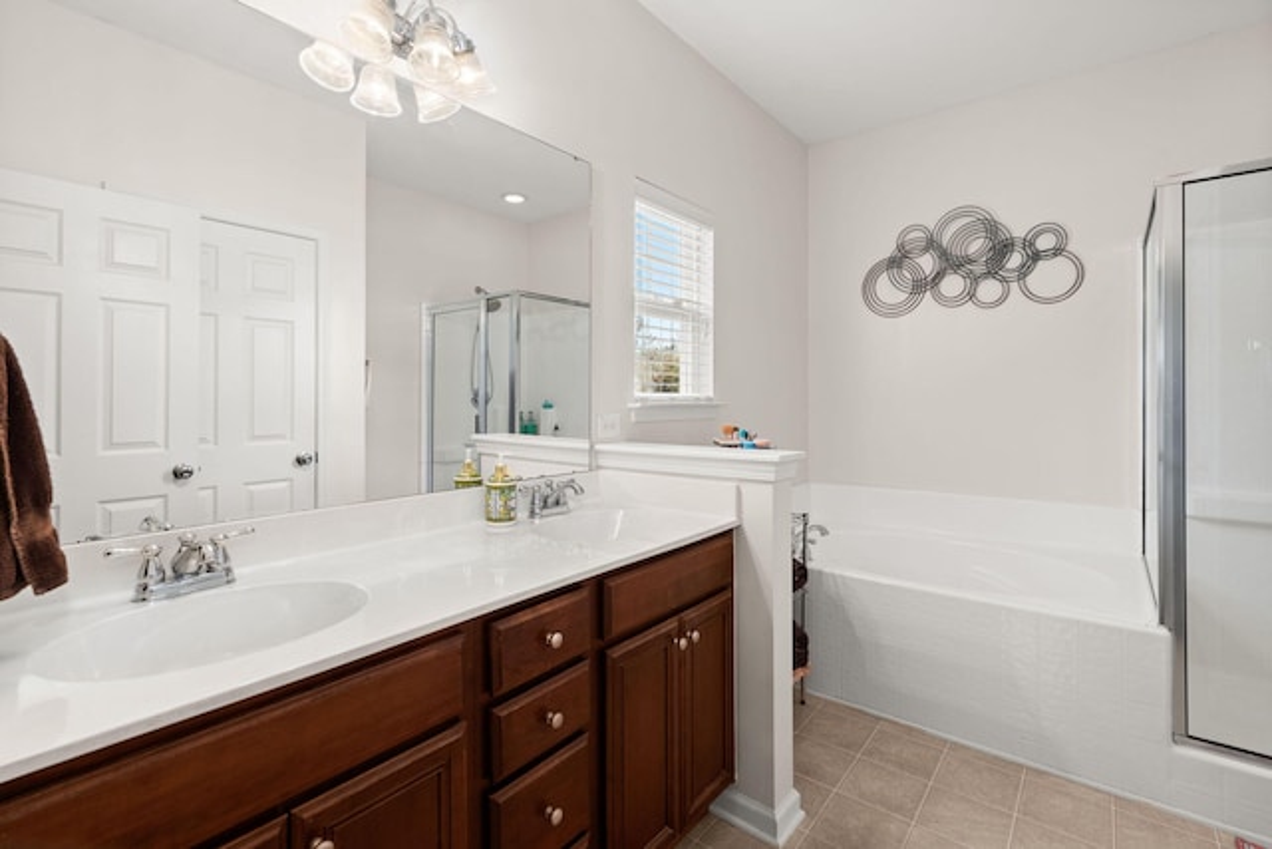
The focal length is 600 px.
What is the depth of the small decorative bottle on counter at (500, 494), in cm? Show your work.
Endpoints: (499, 455), (501, 524)
Real size ≈ 19.6 cm
Size in the image = sqrt((501 - 499)^2 + (524 - 455)^2) = 69 px
Depth = focal length * real size / size in the image = 600 * 19.6 / 69 = 170.4 cm
